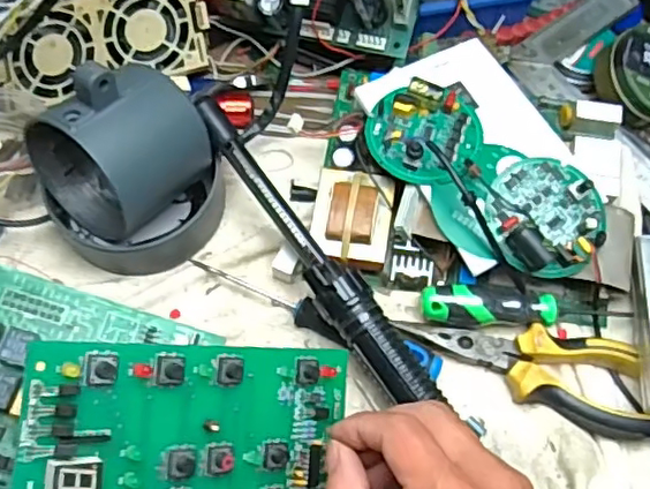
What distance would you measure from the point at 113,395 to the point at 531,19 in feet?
1.38

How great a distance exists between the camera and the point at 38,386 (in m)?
0.27

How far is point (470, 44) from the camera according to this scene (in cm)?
45.7

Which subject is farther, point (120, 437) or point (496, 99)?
point (496, 99)

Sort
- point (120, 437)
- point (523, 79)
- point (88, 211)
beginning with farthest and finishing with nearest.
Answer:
1. point (523, 79)
2. point (88, 211)
3. point (120, 437)

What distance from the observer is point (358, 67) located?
0.49 metres

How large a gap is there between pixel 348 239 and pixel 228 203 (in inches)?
3.71

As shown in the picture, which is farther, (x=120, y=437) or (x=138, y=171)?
(x=138, y=171)

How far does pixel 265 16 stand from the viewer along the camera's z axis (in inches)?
18.34

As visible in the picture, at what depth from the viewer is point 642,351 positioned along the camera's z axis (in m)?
0.38

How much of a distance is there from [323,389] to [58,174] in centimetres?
20.6

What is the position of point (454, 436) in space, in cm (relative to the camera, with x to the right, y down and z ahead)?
(5.9, 8.7, 31.2)

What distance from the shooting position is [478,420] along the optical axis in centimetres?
39.6

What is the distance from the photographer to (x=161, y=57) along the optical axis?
44.5 centimetres

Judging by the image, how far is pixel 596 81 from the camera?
0.49 metres

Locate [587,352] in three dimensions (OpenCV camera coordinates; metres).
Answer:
(0.151, 0.062, 0.395)

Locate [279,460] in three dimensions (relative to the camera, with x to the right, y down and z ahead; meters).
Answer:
(-0.022, 0.102, 0.324)

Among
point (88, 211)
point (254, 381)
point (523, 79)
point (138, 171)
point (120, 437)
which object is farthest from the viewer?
point (523, 79)

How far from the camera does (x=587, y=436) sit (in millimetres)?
383

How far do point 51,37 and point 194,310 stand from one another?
20.6cm

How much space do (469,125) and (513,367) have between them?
14.9cm

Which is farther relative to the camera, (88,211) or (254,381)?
(88,211)

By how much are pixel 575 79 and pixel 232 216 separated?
0.27m
